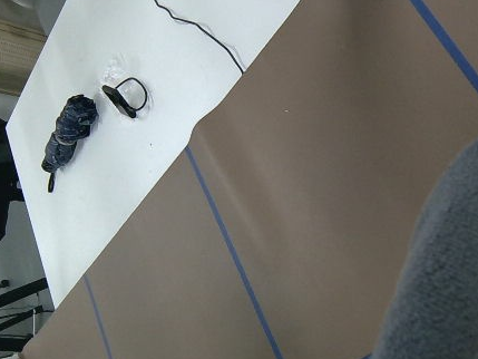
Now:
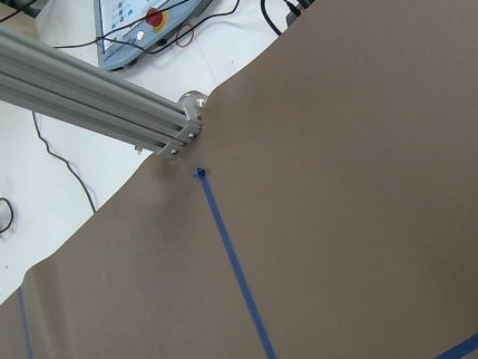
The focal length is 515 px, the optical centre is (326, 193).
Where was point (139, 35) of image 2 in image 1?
out of view
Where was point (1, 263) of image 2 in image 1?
[144, 141]
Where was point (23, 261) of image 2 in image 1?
[168, 134]
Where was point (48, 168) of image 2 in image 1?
[175, 36]
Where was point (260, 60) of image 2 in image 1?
out of view
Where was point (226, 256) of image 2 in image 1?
[446, 56]
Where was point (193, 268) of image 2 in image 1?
[402, 78]
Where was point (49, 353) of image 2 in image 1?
[237, 202]
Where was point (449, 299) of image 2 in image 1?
out of view
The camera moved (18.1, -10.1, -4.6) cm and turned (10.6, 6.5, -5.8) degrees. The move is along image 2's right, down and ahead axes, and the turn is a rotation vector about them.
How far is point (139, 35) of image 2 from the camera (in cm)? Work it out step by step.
Match in image 1: out of view, so can't triangulate
Estimated depth ≈ 89.0 cm
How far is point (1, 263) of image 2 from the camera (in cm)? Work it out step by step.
Match in image 1: (144, 141)
Lens distortion: small
With the camera's turn undone = (144, 141) rotated by (-10.6, -6.5, 5.8) degrees = (78, 214)
Shift in x = 78 - 1 = 77 px
Pixels from centre = 78 - 326 = -248 px
Depth = (focal length · move right - pixels from centre · move ahead) / shift = (515 · 18.1 - (-248) · (-4.6)) / 77 = (9321.5 - 1140.8) / 77 = 8180.7 / 77 = 106.2 cm
